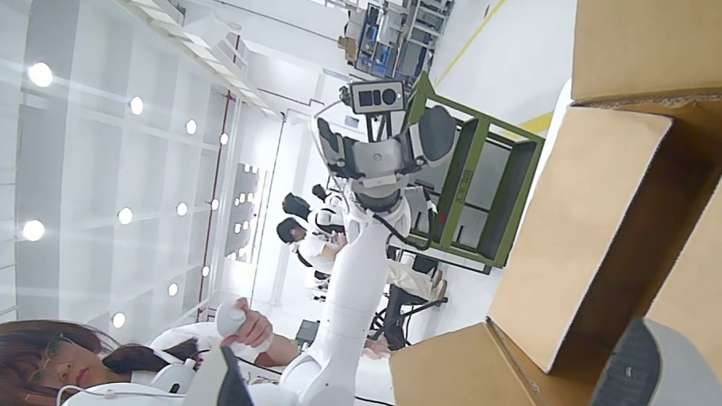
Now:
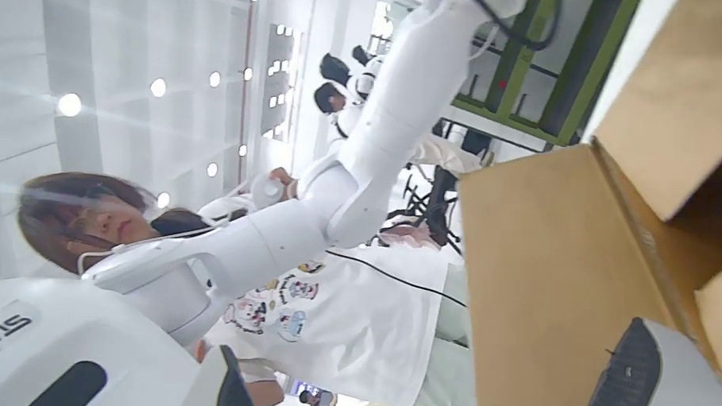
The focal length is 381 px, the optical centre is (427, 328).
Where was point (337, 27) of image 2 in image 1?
[299, 168]
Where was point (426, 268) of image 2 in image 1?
[381, 386]
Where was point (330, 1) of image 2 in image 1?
[293, 145]
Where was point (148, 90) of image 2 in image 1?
[115, 218]
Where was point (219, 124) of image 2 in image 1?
[183, 247]
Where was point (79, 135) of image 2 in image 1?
[39, 256]
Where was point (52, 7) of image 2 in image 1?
[26, 143]
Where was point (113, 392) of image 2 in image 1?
out of view
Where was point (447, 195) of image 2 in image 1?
[402, 309]
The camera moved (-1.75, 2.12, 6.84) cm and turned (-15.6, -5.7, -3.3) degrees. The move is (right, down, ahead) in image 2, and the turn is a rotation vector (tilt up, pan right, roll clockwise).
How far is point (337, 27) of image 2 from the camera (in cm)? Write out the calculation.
Match in image 1: (299, 168)
Lens distortion: too large to triangulate
Depth by eye ≈ 537.1 cm
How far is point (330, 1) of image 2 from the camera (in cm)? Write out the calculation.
Match in image 1: (293, 145)
Lens distortion: too large to triangulate
Depth by eye ≈ 522.9 cm
